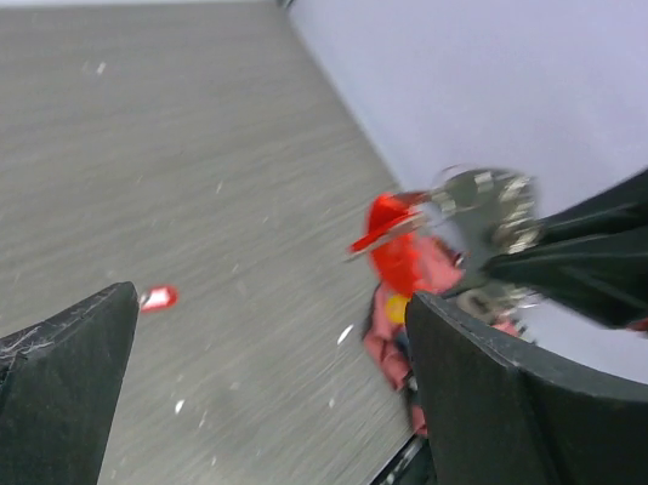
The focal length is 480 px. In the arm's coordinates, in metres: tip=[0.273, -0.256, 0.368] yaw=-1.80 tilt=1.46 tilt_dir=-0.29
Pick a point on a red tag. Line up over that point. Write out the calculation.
Red tag: at (162, 295)
Spot straight below the gripper: (79, 449)
Offset right in the picture ≈ 0.050 m
Offset up in the picture ≈ 0.155 m
Picture right, in the arm's axes = (cos(yaw), sin(yaw)) = (cos(-1.80), sin(-1.80)) = (-0.227, -0.974)
Picture up, in the arm's axes = (-sin(yaw), cos(yaw)) = (0.974, -0.227)
Move = offset right × picture right + offset up × picture up = 0.050 × (-0.227, -0.974) + 0.155 × (0.974, -0.227) = (0.140, -0.084) m
Goal = tip + move = (0.273, -0.256) + (0.140, -0.084) = (0.413, -0.340) m
Distance to move = √(0.140² + (-0.084)²) = 0.163 m
Lined up already (within 0.02 m)? 0.163 ≥ 0.02, so no
